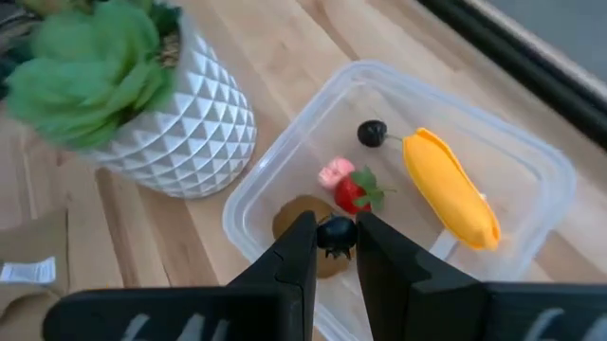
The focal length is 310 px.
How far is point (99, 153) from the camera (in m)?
0.201
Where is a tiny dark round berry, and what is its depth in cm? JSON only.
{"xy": [372, 132], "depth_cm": 26.1}
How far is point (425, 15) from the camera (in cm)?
31.8
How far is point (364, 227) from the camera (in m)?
0.090
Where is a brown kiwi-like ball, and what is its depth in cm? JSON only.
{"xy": [306, 203], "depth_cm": 23.4}
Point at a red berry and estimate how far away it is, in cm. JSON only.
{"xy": [348, 190], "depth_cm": 23.8}
